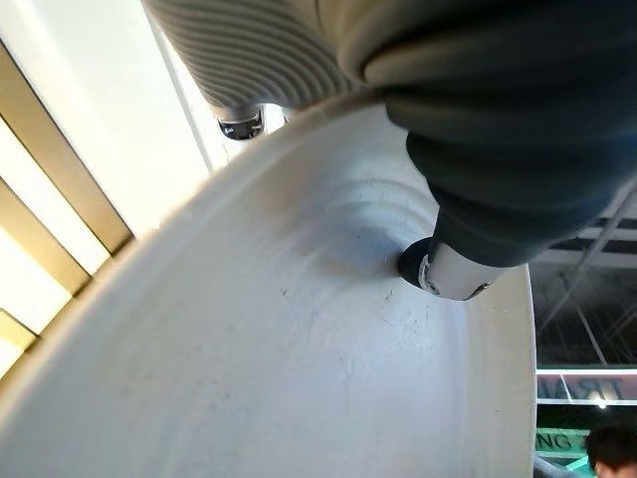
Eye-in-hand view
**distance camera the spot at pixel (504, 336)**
It's 15.5 cm away.

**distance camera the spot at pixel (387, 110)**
It's 6.7 cm away.

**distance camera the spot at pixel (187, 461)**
It's 7.4 cm away.

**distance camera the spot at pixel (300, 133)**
It's 6.8 cm away.

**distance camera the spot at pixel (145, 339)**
It's 6.3 cm away.

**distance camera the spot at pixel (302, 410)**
It's 10.7 cm away.

